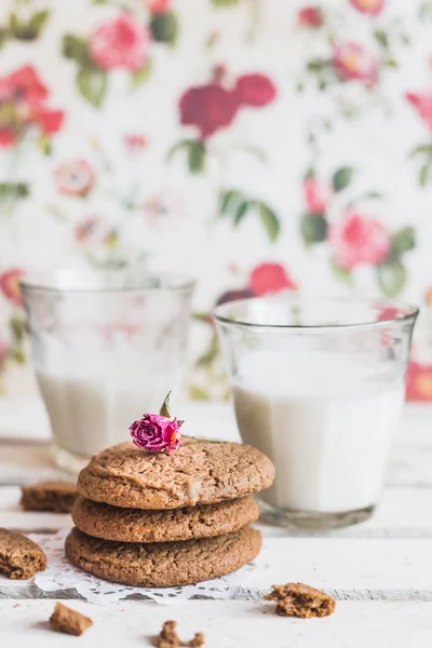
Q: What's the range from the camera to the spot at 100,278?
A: 749 mm.
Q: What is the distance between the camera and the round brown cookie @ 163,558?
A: 530 mm.
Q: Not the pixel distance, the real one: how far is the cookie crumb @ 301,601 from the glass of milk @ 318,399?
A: 105 mm.
